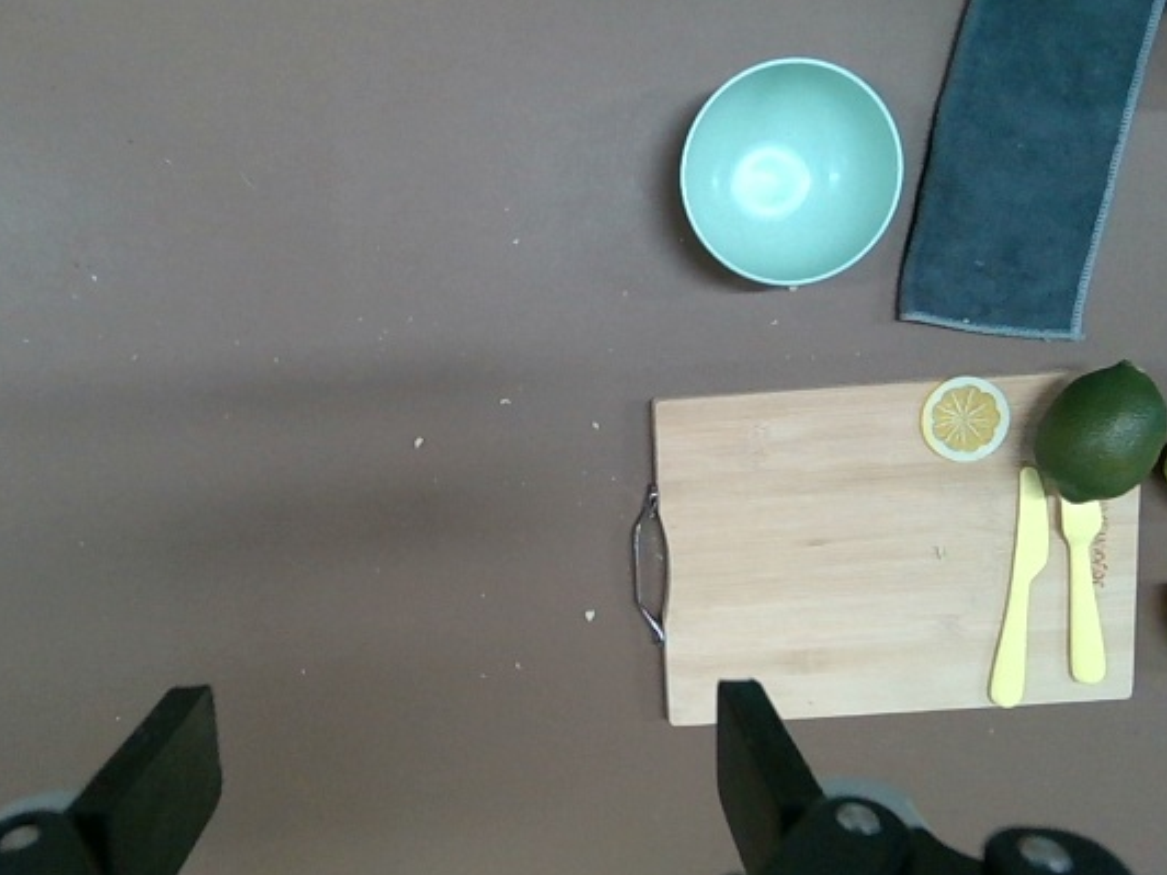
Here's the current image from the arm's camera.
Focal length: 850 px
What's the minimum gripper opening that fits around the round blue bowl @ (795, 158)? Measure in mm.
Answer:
134 millimetres
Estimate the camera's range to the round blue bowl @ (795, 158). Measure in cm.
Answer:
54.5 centimetres
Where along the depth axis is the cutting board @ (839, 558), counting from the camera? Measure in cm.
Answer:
58.3 centimetres
